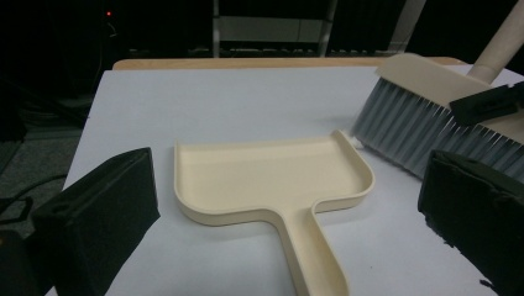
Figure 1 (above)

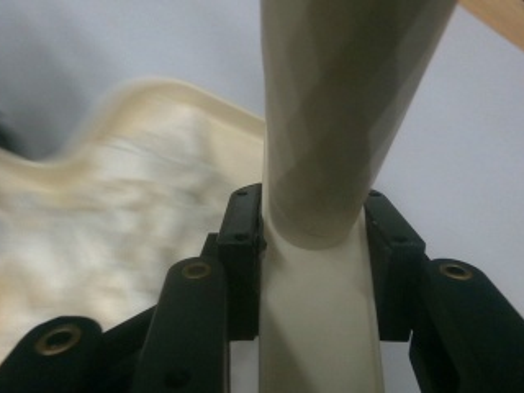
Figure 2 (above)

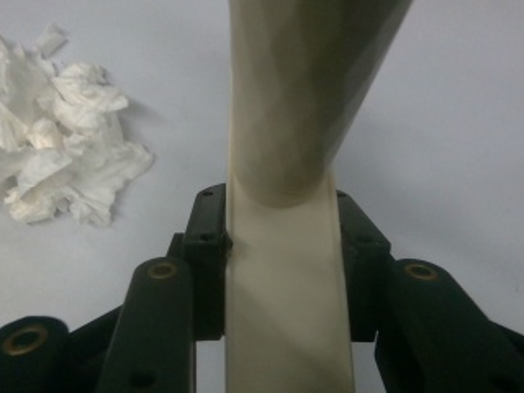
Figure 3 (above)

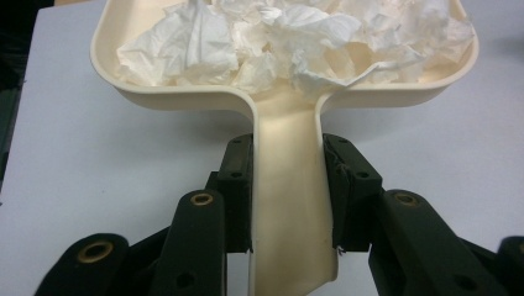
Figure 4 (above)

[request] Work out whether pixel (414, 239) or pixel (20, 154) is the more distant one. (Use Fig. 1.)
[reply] pixel (20, 154)
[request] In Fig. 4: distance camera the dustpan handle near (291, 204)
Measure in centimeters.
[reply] approx. 9.2 cm
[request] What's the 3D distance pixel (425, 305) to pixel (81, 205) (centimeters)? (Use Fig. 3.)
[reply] approx. 16.9 cm
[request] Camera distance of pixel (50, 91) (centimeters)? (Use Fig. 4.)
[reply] approx. 23.2 cm
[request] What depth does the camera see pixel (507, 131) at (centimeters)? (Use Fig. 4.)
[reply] approx. 19.9 cm
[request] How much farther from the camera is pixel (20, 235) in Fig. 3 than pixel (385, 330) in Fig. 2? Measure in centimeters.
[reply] 9.2 cm
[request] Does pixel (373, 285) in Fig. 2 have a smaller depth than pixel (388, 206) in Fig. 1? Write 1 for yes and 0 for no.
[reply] 1
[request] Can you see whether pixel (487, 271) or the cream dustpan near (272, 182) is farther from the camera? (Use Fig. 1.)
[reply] the cream dustpan near (272, 182)
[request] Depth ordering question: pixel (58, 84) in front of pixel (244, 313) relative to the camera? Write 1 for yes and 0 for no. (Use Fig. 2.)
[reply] 0
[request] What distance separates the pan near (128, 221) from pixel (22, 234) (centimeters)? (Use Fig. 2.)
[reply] approx. 4.9 cm
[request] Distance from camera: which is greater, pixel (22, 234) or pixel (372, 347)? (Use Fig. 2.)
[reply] pixel (22, 234)
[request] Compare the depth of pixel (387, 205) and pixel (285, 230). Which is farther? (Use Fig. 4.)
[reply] pixel (285, 230)
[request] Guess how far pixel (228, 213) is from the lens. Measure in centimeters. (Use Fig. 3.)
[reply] approx. 8.8 cm
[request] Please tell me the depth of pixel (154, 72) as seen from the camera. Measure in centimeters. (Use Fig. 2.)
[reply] approx. 22.1 cm
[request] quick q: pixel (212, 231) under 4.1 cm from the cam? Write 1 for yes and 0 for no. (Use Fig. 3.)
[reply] 0
